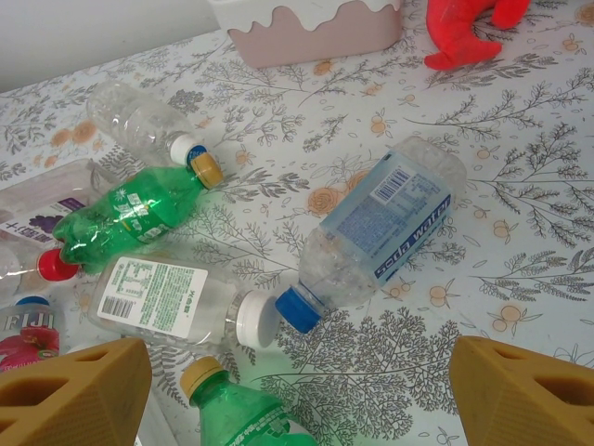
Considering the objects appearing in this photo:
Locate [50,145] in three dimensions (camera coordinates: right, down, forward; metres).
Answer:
(-0.334, -0.103, 0.488)

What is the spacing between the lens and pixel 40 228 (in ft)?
1.233

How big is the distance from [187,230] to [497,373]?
1.050 ft

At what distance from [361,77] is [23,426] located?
37.9 cm

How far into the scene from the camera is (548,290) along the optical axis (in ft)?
0.802

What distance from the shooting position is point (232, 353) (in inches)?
11.50

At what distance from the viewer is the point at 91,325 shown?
34.5 centimetres

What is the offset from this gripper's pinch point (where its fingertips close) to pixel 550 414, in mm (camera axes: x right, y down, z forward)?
(41, -3, -35)

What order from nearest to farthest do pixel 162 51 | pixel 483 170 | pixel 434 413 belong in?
pixel 434 413 → pixel 483 170 → pixel 162 51

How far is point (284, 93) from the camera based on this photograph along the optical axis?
39.6 centimetres

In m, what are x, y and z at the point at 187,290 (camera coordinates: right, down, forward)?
(-0.084, 0.052, 0.280)

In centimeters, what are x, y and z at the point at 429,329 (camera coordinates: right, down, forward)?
(9.2, 7.5, 25.6)

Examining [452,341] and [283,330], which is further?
[283,330]

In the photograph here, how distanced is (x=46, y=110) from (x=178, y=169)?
342mm

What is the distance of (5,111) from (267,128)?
1.528ft

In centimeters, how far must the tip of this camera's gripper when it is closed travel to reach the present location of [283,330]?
20.1

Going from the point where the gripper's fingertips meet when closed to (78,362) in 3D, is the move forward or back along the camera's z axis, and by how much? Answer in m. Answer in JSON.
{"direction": "back", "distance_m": 0.017}

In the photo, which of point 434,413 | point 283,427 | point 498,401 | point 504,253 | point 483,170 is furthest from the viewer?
point 483,170

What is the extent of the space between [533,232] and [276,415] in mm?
218

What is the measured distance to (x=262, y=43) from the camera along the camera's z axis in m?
0.384

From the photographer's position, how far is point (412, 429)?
0.235 m

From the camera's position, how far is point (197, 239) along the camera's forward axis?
0.349 meters

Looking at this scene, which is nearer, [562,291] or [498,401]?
[498,401]

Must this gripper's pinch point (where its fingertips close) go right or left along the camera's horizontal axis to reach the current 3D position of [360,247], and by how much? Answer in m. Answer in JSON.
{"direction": "right", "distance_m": 0.041}

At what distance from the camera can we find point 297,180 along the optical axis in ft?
1.125

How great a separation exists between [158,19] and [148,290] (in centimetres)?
42.8

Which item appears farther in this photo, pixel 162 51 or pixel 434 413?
pixel 162 51
